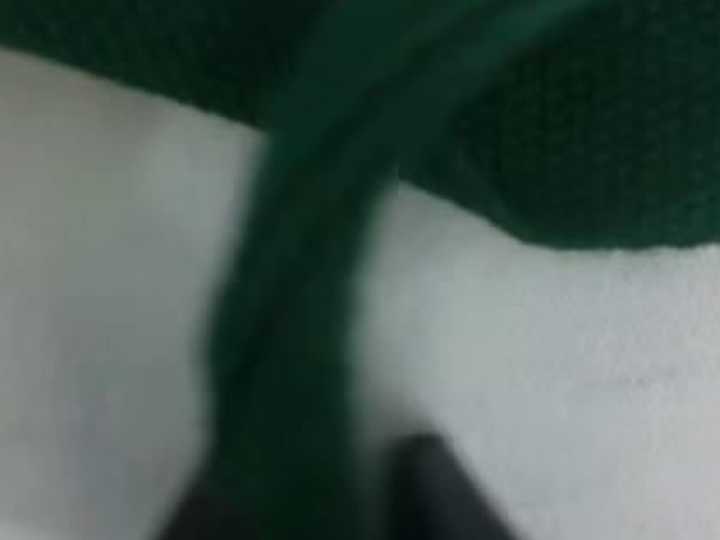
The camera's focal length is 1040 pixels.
Less than 3.7in between the lens and the spot at pixel (578,305)? (Y/N)
N
At what distance from the camera does the spot at pixel (464,437) appear? Answer in inches. Leave out the unit.
4.8
What's the distance from my viewpoint to the spot at pixel (671,174)? Answer in inches. Leave out the unit.
4.1
